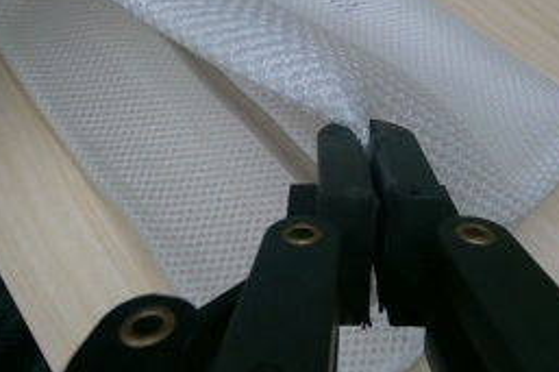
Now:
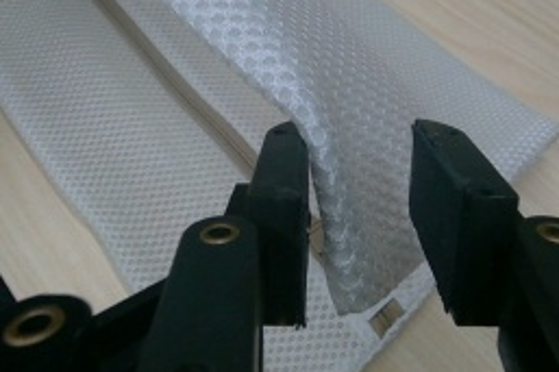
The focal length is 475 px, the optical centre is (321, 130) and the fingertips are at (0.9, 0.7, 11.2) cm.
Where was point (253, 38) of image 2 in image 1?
[276, 59]
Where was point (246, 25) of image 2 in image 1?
[268, 49]
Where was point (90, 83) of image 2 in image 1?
[120, 72]
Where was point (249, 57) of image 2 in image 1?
[276, 77]
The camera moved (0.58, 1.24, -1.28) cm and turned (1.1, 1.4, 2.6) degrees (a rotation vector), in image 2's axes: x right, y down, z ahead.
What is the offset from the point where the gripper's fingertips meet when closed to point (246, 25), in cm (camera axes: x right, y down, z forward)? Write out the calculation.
Same point in image 1: (268, 49)
Lens distortion: small
With the camera's turn undone = (268, 49) rotated by (-1.1, -1.4, -2.6) degrees = (253, 61)
Disparity in y = 61 − 25 = 36 px
Pixels from centre = 61 − 130 = -69 px
Depth = (focal length × move down − pixels from centre × move ahead) ÷ disparity = (475 × 1.24 − (-69) × (-1.28)) ÷ 36 = (589 − 88.32) ÷ 36 = 500.68 ÷ 36 = 13.9 cm
Right of the camera = (x − centre x) × depth ÷ focal length = (246 − 321) × 13.9 ÷ 475 = -2.2 cm
Down from the camera = (y − centre y) × depth ÷ focal length = (25 − 130) × 13.9 ÷ 475 = -3.1 cm
From the fingertips = (right, down, depth) − fingertips = (-2.2, -3.1, 13.9) − (0.9, 0.7, 11.2) = (-3.1, -3.8, 2.7) cm
Is that point where the fingertips would close? no
